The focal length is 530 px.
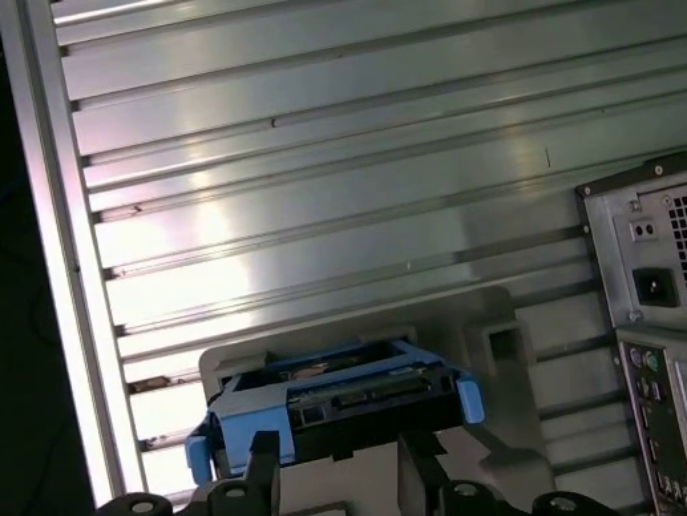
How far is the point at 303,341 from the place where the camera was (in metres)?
0.358

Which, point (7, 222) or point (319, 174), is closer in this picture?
point (319, 174)

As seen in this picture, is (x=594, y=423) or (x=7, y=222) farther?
(x=7, y=222)

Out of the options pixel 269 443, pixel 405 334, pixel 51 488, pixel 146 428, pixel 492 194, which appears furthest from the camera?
pixel 51 488

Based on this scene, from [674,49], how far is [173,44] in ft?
1.180

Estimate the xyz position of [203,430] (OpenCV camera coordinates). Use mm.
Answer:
(-56, 69, 209)

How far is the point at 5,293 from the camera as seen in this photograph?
112.5 cm

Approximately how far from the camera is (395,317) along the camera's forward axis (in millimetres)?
364

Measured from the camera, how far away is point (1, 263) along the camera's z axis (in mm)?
1126

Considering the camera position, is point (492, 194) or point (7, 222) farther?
point (7, 222)

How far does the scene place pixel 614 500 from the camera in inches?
14.90

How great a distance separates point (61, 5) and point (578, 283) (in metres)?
0.415

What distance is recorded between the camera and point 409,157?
373 millimetres

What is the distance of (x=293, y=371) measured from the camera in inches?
11.83

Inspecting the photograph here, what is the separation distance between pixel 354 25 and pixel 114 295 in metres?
0.253

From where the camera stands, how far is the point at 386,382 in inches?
8.64

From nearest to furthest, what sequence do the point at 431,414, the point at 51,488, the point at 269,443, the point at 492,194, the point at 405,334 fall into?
the point at 269,443 < the point at 431,414 < the point at 405,334 < the point at 492,194 < the point at 51,488

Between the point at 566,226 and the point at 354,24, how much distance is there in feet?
0.681

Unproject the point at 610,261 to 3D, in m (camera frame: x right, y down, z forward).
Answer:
(0.182, 0.002, 0.371)

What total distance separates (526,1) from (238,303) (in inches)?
11.72

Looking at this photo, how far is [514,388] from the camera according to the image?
0.370m

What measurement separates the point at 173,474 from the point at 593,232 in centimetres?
33.2

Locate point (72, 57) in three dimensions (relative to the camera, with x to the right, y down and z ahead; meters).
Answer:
(-0.190, -0.140, 0.353)
